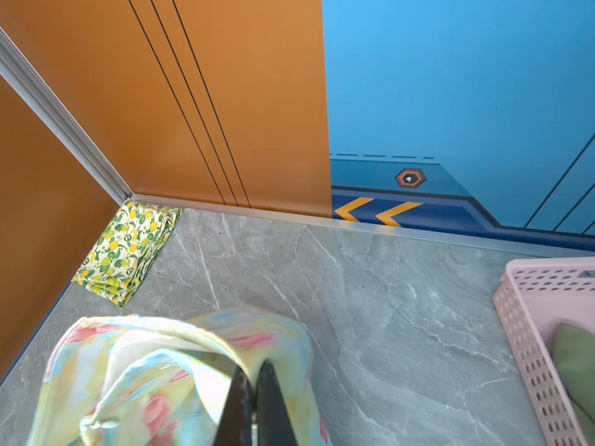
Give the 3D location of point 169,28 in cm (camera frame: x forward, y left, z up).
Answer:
(39.8, 19.7, 27.7)

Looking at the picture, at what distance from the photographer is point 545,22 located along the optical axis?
1.074 feet

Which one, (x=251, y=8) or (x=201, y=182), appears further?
(x=201, y=182)

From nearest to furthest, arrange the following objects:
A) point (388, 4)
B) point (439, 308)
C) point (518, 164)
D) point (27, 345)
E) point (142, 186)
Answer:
point (388, 4) < point (518, 164) < point (439, 308) < point (27, 345) < point (142, 186)

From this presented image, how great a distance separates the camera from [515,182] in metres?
0.487

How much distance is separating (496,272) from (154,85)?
674 mm

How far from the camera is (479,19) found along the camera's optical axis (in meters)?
0.334

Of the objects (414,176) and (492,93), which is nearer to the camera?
(492,93)

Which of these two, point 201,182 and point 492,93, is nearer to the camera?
point 492,93

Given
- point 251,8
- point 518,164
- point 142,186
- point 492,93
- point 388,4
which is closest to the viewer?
point 388,4

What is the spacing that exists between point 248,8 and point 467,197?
0.450 m

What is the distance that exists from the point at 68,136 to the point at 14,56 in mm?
174

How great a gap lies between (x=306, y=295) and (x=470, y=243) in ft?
1.022

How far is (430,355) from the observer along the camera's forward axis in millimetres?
463

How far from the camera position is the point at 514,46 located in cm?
34.8

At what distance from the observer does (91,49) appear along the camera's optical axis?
0.452 m

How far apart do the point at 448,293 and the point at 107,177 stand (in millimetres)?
842

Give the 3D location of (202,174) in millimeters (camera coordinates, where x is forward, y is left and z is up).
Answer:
(654, 236, 112)

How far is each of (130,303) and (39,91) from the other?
0.481m

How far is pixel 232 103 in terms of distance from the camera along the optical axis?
0.479 metres

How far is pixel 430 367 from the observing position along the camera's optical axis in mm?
455

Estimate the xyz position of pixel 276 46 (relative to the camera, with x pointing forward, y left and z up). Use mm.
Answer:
(391, 33, 233)

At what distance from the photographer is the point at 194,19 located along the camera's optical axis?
38.2cm
